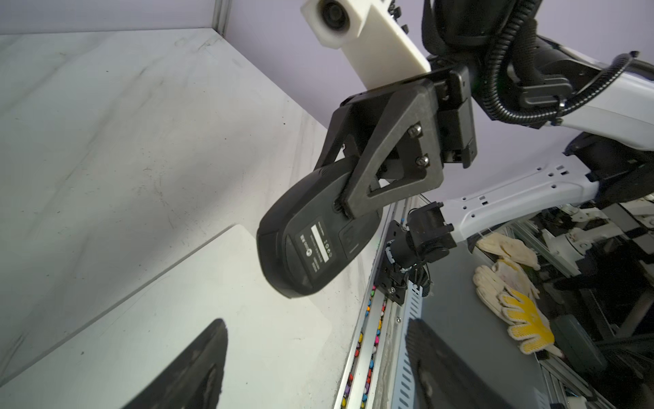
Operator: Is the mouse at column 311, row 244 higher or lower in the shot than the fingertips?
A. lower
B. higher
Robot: B
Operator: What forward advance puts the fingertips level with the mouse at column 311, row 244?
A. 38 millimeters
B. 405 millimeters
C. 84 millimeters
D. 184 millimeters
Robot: A
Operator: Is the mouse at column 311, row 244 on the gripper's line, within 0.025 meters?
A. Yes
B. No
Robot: A
